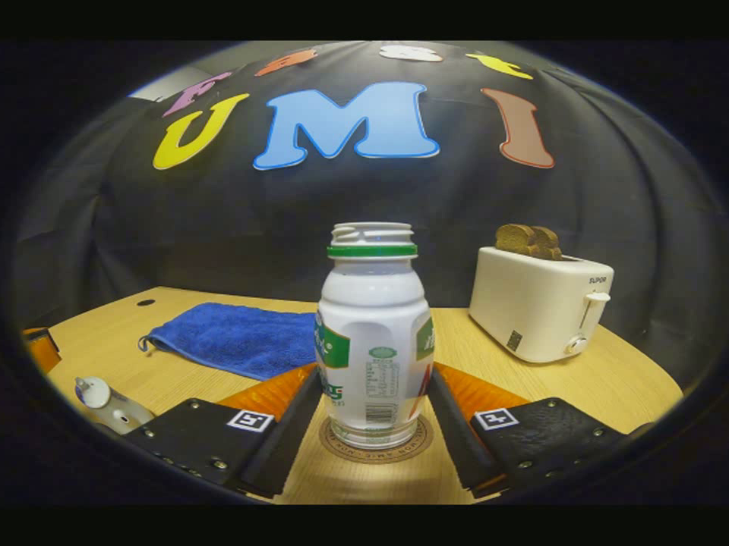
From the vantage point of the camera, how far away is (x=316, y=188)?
0.386 meters

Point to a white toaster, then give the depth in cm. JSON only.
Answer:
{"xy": [539, 303], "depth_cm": 20.5}

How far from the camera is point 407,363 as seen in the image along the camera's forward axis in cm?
9.7

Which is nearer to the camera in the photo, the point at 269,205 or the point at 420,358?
the point at 420,358

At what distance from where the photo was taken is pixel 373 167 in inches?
14.33

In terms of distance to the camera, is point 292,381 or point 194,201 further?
point 194,201

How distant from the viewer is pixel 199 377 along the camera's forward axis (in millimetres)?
195

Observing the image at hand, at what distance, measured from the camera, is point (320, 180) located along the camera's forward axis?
1.250 feet

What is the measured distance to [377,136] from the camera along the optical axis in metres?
0.340

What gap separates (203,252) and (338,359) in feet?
1.793

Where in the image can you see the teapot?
[114, 409]

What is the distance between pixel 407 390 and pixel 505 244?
1.075 ft

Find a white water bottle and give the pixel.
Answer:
[372, 334]

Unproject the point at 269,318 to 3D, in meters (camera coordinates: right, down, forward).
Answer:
(-0.146, 0.078, 0.328)

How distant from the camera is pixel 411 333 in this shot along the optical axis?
9.6 centimetres

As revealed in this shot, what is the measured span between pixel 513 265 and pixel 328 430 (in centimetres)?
30.8

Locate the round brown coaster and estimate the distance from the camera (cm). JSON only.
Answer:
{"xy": [376, 455], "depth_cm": 10.6}

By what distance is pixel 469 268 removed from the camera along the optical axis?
401mm

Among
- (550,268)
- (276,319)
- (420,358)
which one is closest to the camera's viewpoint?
(420,358)

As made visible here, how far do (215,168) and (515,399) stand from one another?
636mm

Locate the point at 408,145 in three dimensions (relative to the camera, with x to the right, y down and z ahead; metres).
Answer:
(0.079, -0.263, 0.341)
